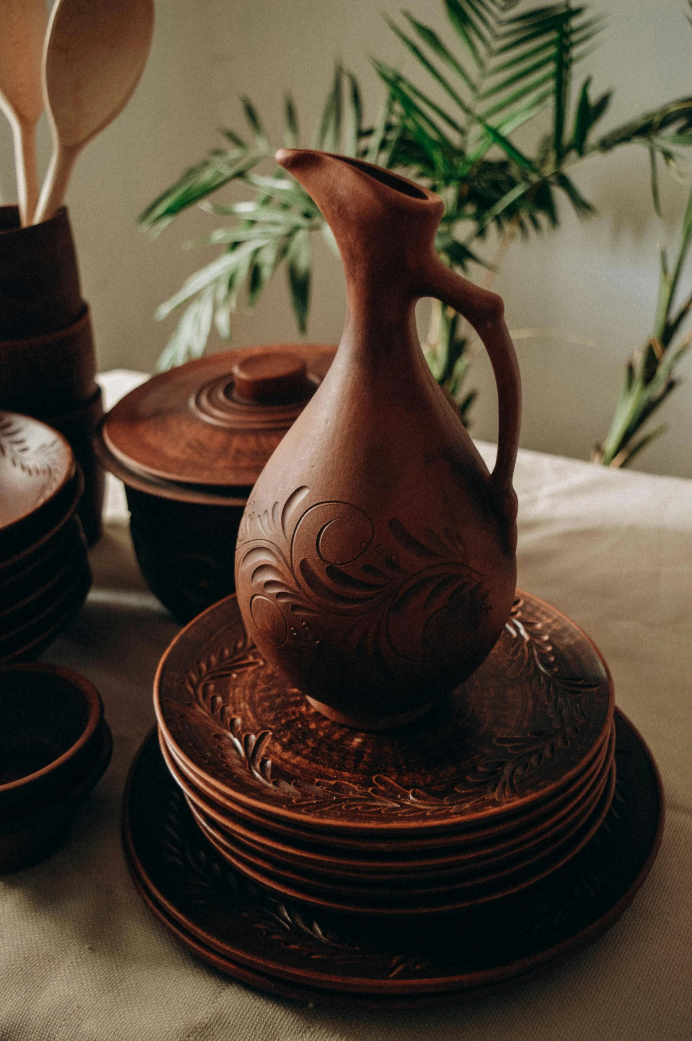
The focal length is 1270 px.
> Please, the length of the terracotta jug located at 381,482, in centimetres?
About 25.4 cm, I think.
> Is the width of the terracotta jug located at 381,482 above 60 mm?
Yes
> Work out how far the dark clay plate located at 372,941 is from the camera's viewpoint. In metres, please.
0.583 m, roughly.
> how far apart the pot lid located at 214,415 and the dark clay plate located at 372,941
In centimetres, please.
Just about 37.5 cm.
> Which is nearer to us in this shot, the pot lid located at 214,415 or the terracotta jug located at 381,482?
The terracotta jug is closer to the camera.
